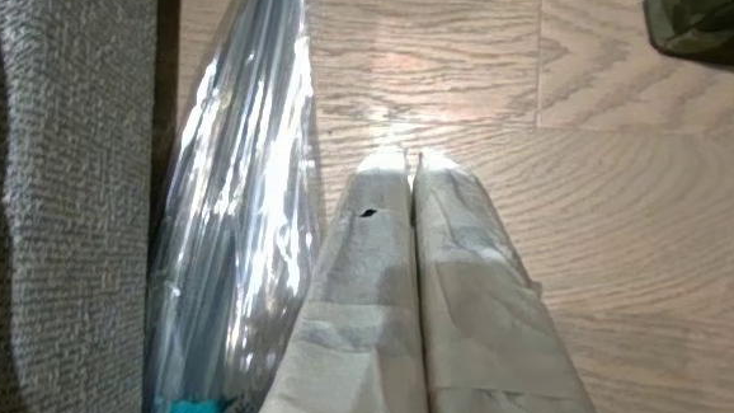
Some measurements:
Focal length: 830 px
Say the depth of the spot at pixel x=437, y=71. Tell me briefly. About 61 cm.
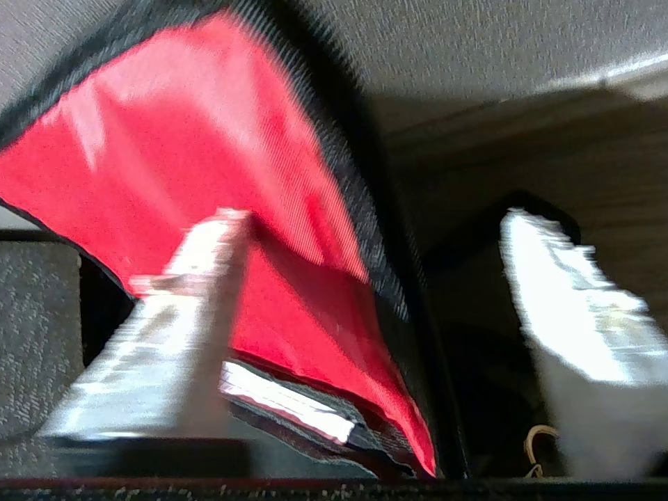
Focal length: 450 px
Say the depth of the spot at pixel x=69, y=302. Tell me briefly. About 62 cm.
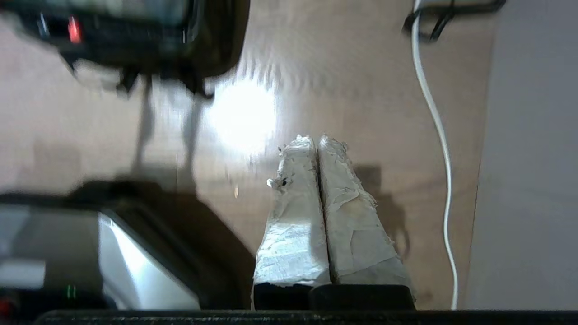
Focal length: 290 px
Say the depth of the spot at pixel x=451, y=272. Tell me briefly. About 61 cm.
